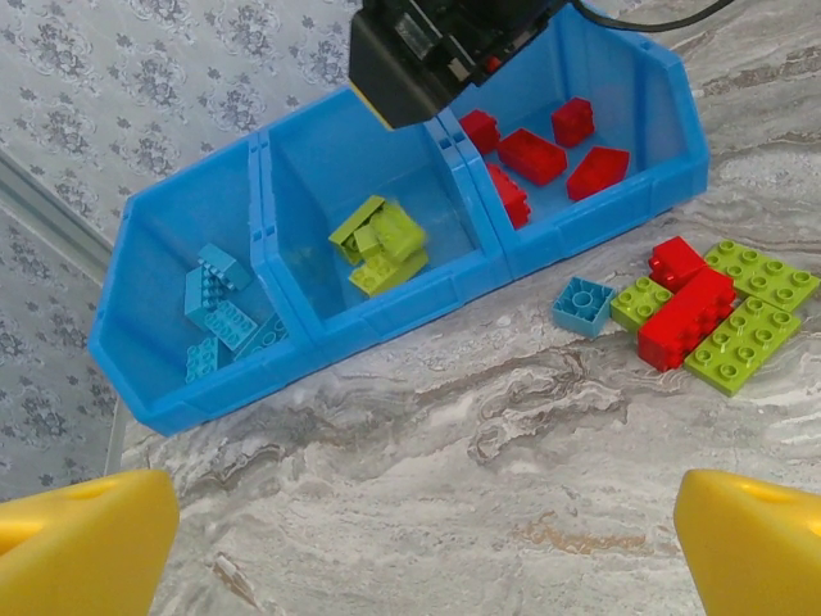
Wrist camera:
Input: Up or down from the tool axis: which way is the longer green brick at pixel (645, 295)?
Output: For pointing at the longer green brick at pixel (645, 295), the required vertical shift in gripper coordinates is down.
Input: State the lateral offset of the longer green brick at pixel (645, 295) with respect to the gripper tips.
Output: From here, 14.8 cm right.
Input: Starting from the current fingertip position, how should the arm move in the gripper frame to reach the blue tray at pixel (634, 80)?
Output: That's 15.5 cm right, 6.5 cm up and 33.6 cm forward.
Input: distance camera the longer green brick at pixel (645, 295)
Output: The longer green brick at pixel (645, 295) sits about 33.4 cm away.
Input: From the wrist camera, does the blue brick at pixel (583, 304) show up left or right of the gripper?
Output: Right, judging by the image.
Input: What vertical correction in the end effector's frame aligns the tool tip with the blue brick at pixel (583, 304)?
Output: In the end effector's frame, the vertical correction needed to align with the blue brick at pixel (583, 304) is 7.9 cm down.
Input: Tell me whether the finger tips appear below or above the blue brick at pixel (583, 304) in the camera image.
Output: In the camera image, the finger tips are below the blue brick at pixel (583, 304).
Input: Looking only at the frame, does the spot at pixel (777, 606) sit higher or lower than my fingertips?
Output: In the frame, the spot at pixel (777, 606) appears lower than the fingertips.
